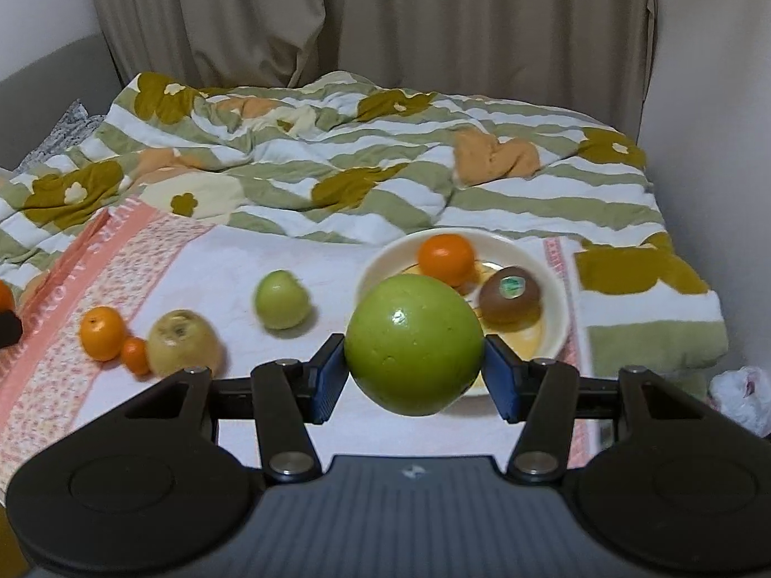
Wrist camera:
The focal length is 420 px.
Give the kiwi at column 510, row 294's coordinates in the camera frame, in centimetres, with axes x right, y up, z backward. (8.8, -4.5, -36.1)
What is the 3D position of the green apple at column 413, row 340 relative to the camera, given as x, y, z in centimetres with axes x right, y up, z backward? (0.1, -2.8, -11.9)
